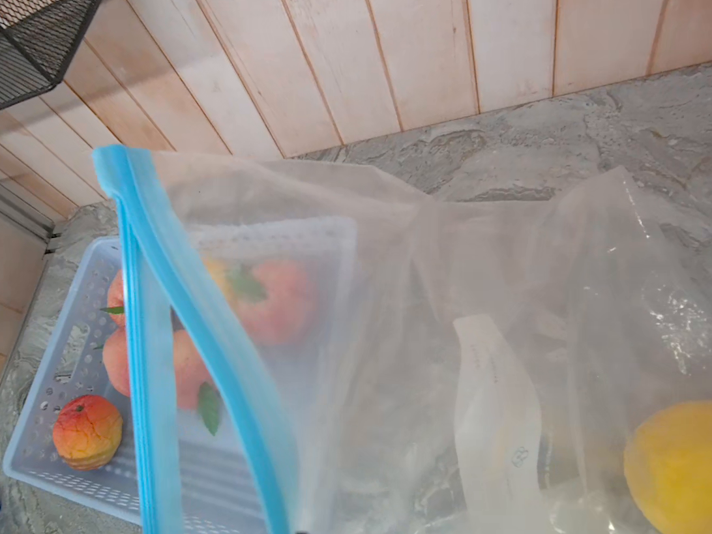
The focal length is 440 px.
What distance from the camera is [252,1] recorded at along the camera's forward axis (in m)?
0.417

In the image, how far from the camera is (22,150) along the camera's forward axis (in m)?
0.597

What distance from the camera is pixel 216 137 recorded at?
1.814 ft

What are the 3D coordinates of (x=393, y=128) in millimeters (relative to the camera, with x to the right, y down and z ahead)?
(37, -144, 522)

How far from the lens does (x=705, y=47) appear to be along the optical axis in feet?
1.386

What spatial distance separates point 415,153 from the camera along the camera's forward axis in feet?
1.632

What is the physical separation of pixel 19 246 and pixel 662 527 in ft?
2.821

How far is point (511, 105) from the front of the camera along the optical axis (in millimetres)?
486

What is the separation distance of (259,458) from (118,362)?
410 mm

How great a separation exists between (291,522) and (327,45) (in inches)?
17.45

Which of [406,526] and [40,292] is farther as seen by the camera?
[40,292]

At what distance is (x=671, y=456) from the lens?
0.289 meters

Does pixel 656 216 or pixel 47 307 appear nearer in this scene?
pixel 656 216

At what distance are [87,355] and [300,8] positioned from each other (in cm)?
40.8

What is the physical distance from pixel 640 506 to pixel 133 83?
588 millimetres

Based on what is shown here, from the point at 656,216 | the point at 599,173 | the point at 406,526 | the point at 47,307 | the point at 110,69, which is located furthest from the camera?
the point at 47,307

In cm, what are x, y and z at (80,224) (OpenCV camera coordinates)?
(-46.6, -6.7, 68.7)

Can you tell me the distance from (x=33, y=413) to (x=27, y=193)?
1.427 ft

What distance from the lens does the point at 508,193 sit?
435mm

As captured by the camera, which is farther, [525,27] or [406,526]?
[525,27]

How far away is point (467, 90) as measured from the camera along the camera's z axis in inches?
18.76

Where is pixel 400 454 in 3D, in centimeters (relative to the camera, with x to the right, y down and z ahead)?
(3.4, 14.1, 35.0)

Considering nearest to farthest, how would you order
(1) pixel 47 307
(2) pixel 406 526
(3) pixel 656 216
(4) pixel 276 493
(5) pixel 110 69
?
(4) pixel 276 493, (2) pixel 406 526, (3) pixel 656 216, (5) pixel 110 69, (1) pixel 47 307
